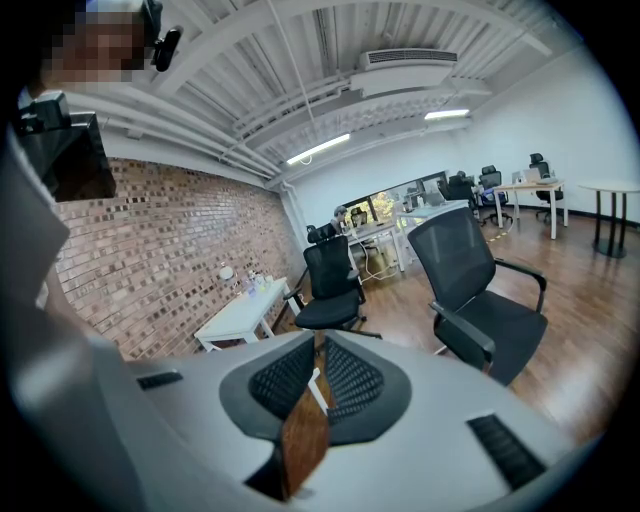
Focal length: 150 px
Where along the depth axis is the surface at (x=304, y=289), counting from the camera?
116 inches

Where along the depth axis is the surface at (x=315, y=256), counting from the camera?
61 inches

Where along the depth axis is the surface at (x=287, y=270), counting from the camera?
120 inches

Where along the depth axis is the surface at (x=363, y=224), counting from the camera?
124 inches

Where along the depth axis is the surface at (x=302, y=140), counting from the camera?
113 inches

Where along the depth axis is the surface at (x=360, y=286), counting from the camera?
44 inches

